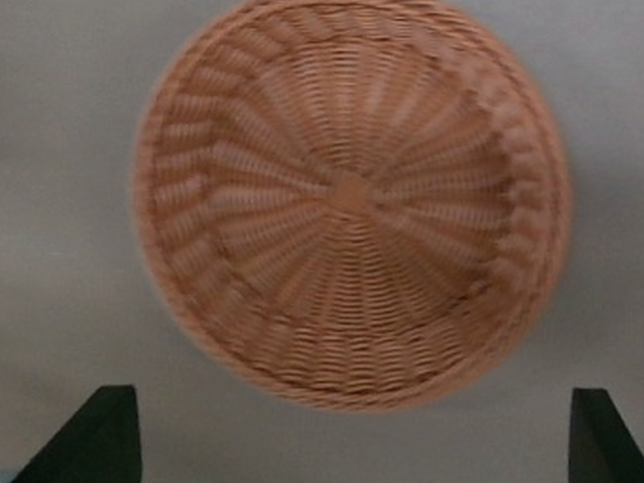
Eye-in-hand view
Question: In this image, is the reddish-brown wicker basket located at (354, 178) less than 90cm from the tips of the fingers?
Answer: Yes.

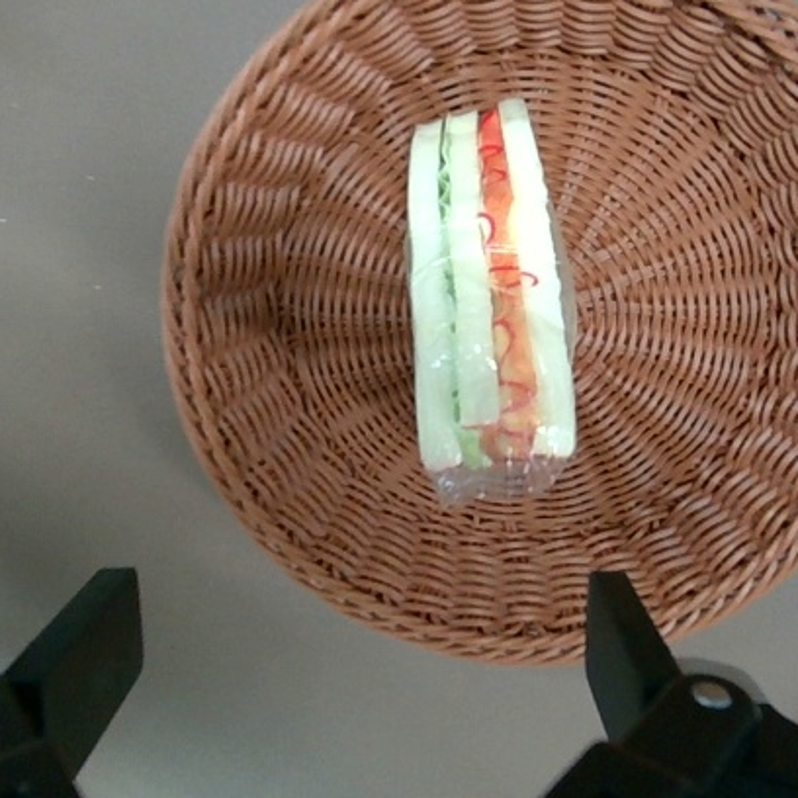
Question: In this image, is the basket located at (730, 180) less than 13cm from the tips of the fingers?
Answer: No.

